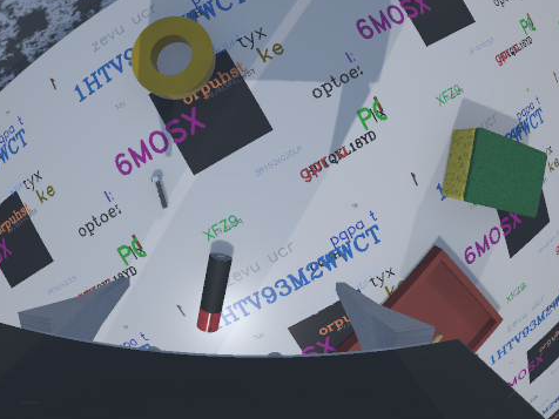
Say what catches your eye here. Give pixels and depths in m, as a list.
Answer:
- bolt [160,190]: 0.250 m
- battery [214,291]: 0.254 m
- sponge [494,171]: 0.235 m

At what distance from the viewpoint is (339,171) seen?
0.870ft

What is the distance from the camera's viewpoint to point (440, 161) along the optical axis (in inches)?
10.69

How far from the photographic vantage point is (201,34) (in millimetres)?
219

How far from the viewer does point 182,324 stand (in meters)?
0.277

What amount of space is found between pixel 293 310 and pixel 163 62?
0.231 metres

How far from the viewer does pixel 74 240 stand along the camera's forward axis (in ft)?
0.838

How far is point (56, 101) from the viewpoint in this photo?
0.233 metres

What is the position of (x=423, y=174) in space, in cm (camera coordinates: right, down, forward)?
(12.4, -2.8, 27.2)

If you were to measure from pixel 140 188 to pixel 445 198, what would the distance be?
0.854 feet

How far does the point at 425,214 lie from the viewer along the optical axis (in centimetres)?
27.8

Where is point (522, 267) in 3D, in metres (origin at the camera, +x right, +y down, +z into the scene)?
(0.264, 0.067, 0.301)

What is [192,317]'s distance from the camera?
0.906 ft
